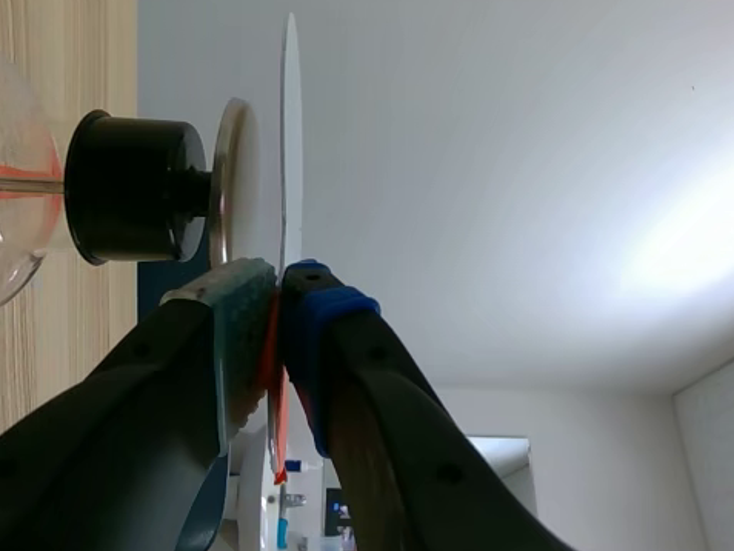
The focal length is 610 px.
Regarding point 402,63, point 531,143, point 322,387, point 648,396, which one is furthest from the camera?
point 648,396

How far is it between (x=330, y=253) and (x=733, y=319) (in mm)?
1415

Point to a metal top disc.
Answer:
(231, 183)

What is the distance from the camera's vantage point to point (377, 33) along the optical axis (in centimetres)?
112.0

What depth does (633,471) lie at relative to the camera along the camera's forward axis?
2.602 meters

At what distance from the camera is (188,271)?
0.596 m

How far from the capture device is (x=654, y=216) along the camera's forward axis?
5.266ft

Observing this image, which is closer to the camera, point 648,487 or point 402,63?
point 402,63

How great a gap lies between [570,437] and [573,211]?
141.7cm

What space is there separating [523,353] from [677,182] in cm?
105.7

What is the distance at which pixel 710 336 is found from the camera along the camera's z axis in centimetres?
222.3

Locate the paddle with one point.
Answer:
(291, 134)

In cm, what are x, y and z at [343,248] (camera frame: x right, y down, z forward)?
(-6.9, -7.9, 175.9)

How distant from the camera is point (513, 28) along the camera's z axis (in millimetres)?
1110

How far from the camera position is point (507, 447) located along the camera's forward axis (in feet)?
8.624

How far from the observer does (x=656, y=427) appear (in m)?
2.695

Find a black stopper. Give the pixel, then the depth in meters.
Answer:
[137,187], 0.136 meters

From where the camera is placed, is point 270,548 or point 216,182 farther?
point 270,548

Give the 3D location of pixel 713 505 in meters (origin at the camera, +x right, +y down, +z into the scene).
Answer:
(1.370, 0.913, 2.445)

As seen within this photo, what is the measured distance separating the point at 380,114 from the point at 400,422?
4.211ft
